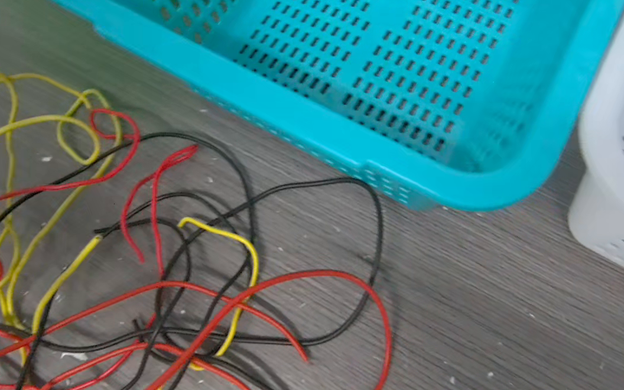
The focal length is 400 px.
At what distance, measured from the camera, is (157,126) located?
0.30 metres

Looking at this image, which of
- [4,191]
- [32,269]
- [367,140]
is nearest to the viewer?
[367,140]

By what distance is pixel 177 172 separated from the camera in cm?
28.0

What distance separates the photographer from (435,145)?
25.6 cm

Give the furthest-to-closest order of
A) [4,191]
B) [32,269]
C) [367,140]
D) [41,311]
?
[4,191] > [32,269] > [41,311] > [367,140]

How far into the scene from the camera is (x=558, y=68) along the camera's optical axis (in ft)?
0.50

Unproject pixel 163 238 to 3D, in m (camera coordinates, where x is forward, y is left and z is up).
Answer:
(0.263, 0.093, -0.027)

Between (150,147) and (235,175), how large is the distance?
6.5cm

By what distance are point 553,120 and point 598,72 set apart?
1.30 inches

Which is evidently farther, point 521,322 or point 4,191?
point 4,191

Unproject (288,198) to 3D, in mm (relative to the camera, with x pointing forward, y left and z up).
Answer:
(262, 14, -3)

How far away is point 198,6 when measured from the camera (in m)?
0.29

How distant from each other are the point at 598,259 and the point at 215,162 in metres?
0.25

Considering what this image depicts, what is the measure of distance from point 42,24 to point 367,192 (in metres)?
0.29

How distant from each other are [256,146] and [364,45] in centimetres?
10.5

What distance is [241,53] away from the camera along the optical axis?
30.8cm

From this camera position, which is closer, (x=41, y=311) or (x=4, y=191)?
(x=41, y=311)

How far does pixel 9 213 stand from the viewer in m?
0.28

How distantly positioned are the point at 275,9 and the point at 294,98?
184mm

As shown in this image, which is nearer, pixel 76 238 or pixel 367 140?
pixel 367 140

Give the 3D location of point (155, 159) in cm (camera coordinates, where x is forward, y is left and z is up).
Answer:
(28.7, 10.6, 2.1)

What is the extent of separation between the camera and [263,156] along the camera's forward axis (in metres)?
0.28

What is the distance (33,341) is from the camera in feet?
0.74
